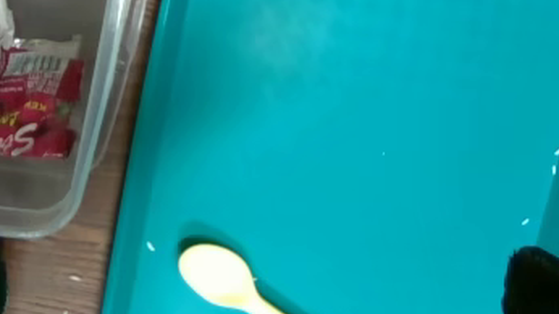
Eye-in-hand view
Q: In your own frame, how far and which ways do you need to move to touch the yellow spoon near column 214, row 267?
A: Should be 2.6 cm left, 17.3 cm down and 16.8 cm forward.
